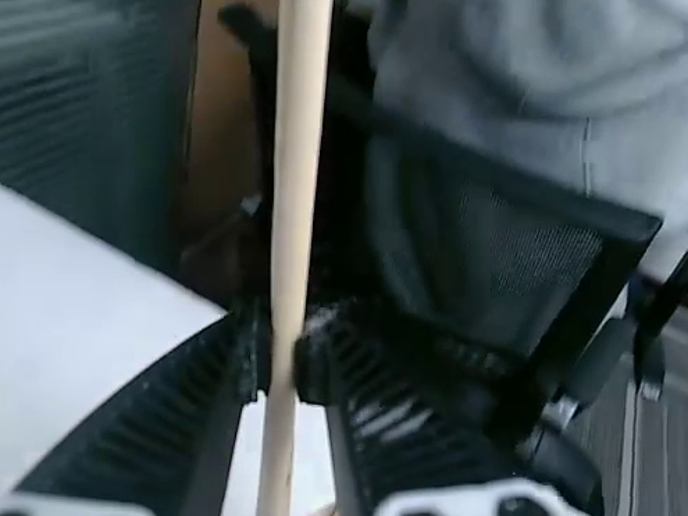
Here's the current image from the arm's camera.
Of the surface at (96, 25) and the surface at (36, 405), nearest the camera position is the surface at (36, 405).
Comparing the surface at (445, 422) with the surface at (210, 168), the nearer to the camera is the surface at (445, 422).
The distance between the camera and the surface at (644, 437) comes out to 1560 millimeters.
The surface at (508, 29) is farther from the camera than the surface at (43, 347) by 172 millimeters.
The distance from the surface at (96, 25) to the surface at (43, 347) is 625 millimeters.
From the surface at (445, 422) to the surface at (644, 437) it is 1675 millimeters.
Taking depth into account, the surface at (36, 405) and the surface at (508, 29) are 564 millimeters apart.
